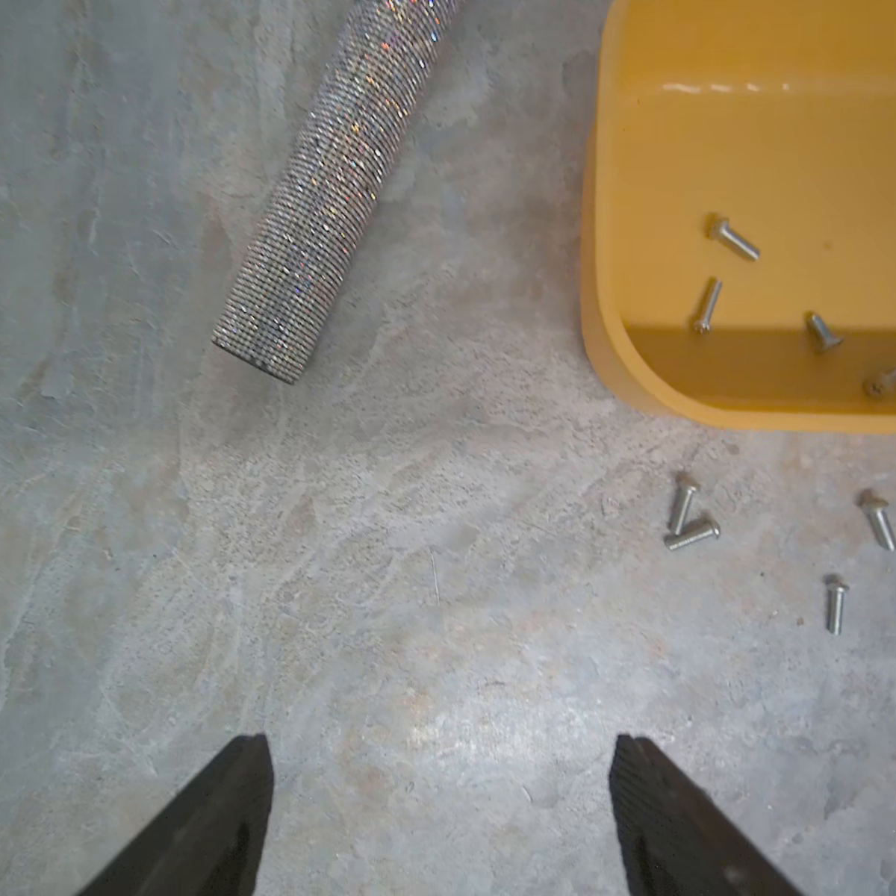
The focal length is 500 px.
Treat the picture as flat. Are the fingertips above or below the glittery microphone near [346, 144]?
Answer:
below
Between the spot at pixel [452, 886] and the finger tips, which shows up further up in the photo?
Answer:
the finger tips
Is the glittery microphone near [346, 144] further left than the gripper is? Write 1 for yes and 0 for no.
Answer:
1
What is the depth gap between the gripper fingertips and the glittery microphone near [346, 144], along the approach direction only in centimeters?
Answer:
16.6 cm
